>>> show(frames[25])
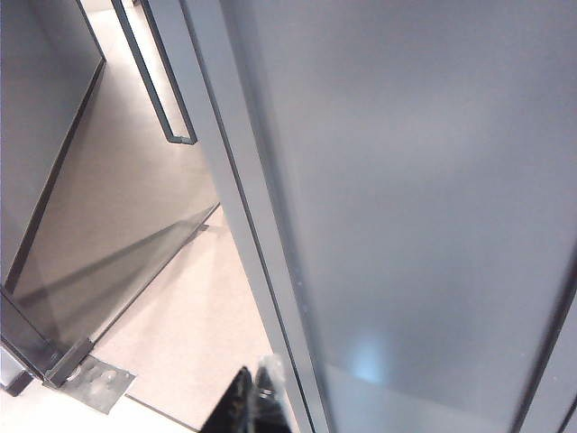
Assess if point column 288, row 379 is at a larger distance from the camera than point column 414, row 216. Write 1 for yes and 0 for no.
1
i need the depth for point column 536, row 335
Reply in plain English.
It's 304 millimeters away.
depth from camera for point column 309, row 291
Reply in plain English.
386 millimeters.
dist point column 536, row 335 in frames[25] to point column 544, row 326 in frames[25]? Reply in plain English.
My estimate is 13 millimeters.
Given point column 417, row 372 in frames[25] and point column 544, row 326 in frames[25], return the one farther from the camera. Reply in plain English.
That would be point column 417, row 372 in frames[25].
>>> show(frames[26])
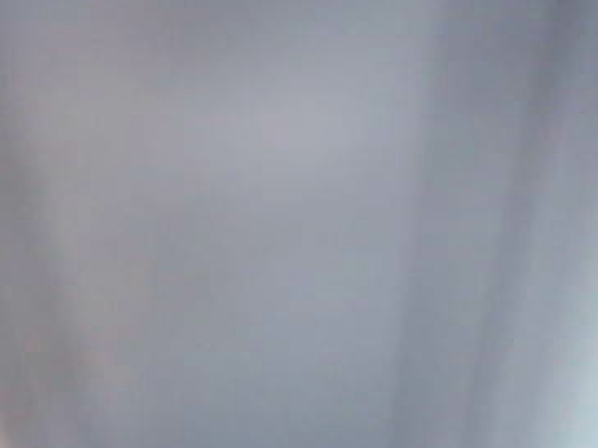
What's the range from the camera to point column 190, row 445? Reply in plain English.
The depth is 383 millimeters.
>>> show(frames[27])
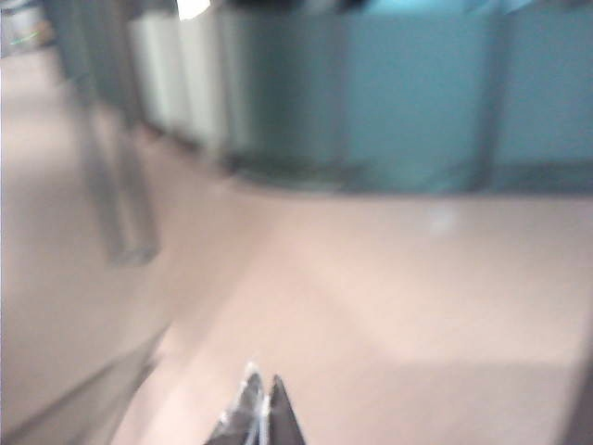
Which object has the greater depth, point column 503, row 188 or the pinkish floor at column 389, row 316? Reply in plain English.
Point column 503, row 188 is deeper.
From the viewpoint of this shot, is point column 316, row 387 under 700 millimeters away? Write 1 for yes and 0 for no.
0
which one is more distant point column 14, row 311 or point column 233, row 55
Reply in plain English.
It would be point column 233, row 55.
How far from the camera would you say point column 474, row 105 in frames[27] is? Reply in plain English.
Maybe 2537 millimeters.
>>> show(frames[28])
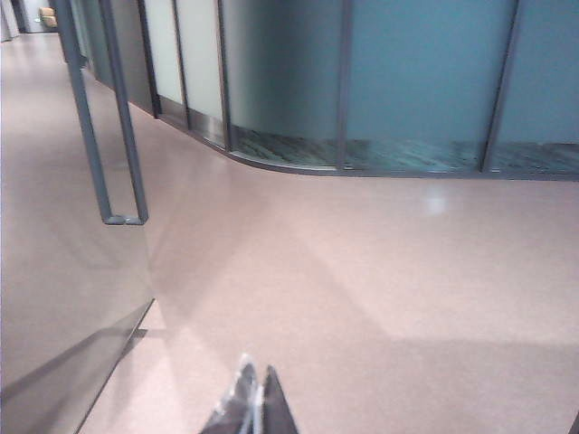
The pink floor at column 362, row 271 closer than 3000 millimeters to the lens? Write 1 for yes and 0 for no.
1
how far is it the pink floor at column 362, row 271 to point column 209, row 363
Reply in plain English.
My estimate is 726 millimeters.
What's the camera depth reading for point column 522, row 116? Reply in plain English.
Somewhere near 2498 millimeters.
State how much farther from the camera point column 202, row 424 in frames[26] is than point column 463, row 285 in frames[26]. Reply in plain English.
Roughly 76 millimeters.
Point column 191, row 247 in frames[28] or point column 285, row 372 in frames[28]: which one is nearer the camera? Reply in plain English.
Should be point column 285, row 372 in frames[28].
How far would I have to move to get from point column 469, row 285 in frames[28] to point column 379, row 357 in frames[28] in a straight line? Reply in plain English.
Best guess: 568 millimeters.
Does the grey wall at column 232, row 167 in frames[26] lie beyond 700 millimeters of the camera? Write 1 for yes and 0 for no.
0
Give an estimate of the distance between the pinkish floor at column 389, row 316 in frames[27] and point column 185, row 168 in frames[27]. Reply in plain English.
~2196 millimeters
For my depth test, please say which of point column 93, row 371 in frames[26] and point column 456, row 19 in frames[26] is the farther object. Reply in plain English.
That's point column 93, row 371 in frames[26].
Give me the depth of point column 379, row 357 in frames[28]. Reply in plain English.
That's 1261 millimeters.
